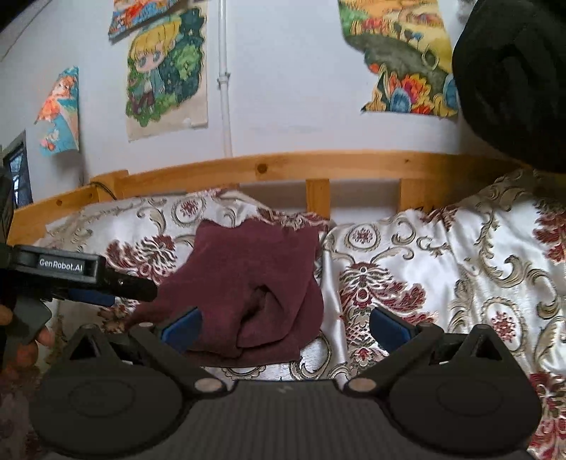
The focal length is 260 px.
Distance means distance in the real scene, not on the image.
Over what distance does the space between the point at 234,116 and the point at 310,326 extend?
48.5 cm

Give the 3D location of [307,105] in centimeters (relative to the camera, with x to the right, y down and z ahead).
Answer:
(4.7, -29.8, 50.3)

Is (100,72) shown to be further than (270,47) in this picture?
Yes

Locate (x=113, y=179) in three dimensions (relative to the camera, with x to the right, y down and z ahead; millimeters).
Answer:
(-430, -166, 538)

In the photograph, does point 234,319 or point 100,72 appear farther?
point 100,72

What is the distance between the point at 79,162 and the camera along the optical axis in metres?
0.632

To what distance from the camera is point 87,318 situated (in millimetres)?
260

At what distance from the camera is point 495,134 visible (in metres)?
0.235

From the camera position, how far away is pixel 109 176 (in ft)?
1.752

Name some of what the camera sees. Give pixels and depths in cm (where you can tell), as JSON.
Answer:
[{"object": "pale wall", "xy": [283, 88], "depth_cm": 49.6}, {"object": "flowery landscape poster", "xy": [399, 59], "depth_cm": 42.4}, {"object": "white pipe", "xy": [223, 78], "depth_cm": 49.7}, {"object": "white bedspread", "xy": [442, 255], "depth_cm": 32.2}, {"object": "curling orange poster", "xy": [59, 113]}, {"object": "pine rail", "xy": [318, 164], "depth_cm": 47.7}]

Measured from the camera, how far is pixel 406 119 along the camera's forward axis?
18.68 inches

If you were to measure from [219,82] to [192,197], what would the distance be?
11.12 inches

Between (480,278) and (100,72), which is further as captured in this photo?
(100,72)

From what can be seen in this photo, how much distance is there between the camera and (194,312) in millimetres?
111

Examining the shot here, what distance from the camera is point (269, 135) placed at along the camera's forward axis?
21.17 inches

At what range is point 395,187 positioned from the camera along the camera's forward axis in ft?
1.591

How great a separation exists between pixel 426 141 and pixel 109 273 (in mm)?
596

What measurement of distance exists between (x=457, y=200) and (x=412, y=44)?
361 mm
